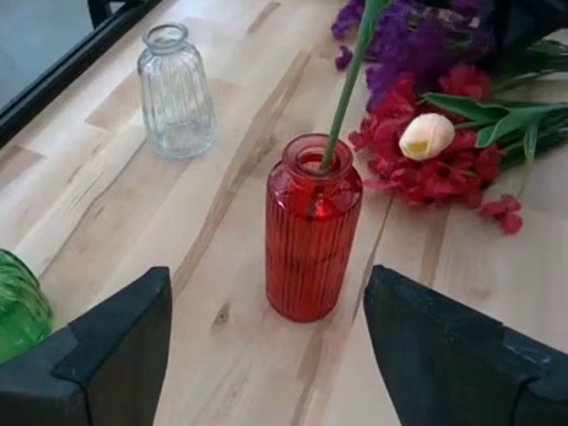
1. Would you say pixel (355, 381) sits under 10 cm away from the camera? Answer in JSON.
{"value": false}
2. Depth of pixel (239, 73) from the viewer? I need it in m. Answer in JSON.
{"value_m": 0.505}
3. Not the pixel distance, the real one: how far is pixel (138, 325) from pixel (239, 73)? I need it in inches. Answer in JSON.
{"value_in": 18.2}
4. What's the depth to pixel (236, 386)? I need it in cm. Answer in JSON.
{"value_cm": 29.5}
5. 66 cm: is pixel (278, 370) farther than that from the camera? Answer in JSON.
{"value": false}
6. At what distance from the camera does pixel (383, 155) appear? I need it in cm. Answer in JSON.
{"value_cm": 38.6}
